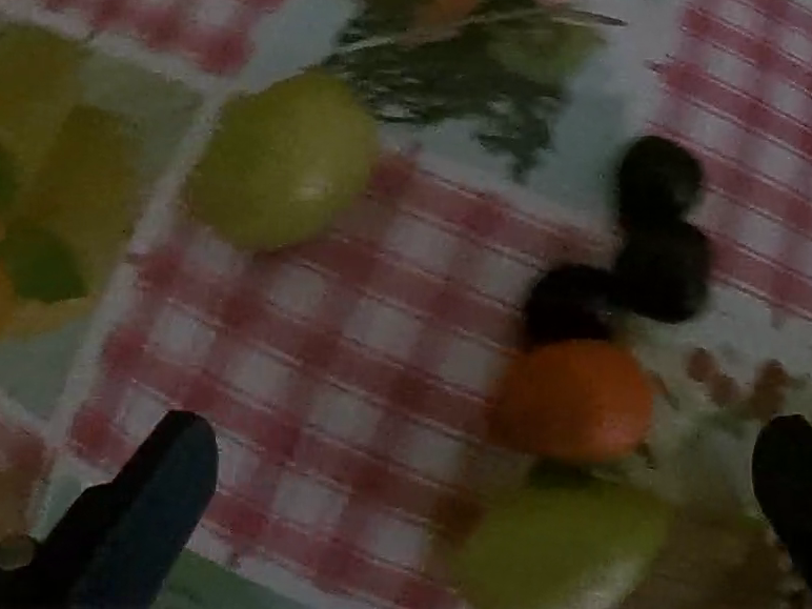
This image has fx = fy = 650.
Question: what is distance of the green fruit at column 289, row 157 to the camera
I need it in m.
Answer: 0.151 m

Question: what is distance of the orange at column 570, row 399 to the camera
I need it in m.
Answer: 0.144 m

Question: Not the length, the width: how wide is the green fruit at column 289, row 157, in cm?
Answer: 5.0 cm

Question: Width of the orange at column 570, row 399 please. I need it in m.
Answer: 0.040 m

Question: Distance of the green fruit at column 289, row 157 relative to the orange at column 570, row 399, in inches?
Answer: 3.5 in

